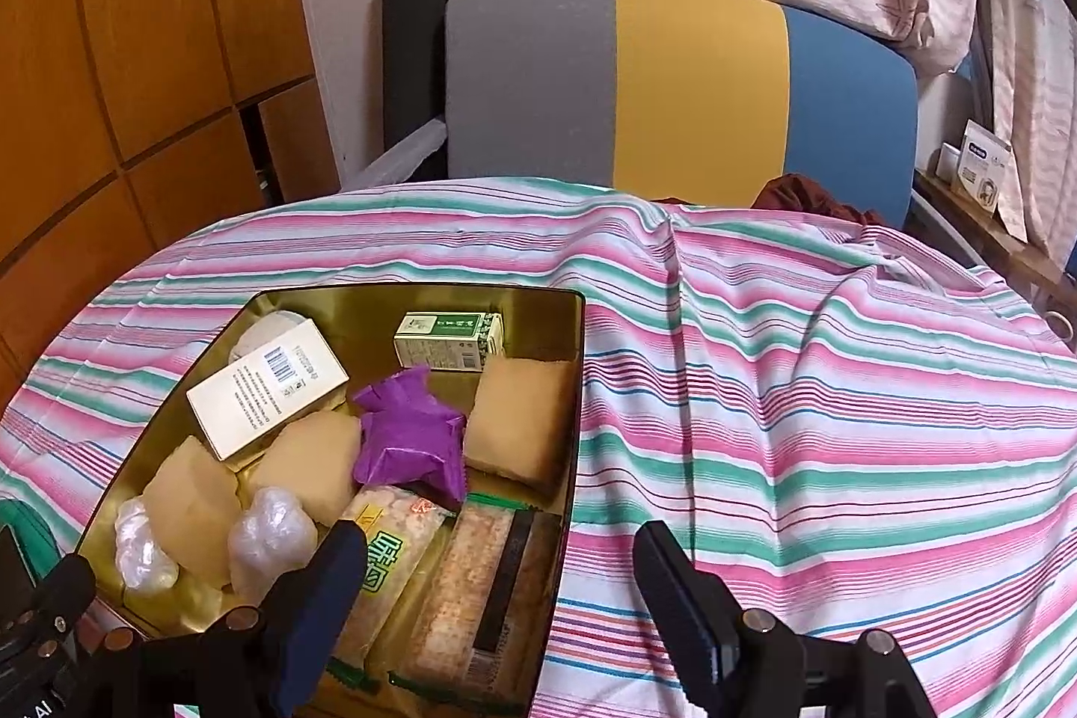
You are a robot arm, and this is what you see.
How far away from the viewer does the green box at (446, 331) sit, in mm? About 311 millimeters from the camera.
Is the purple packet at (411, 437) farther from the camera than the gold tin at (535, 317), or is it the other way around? The gold tin is more distant.
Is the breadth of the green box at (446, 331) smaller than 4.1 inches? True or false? True.
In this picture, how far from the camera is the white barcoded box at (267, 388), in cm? Looks like 25.4 centimeters.
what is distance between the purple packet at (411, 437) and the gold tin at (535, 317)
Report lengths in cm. Close to 13.2 centimeters.
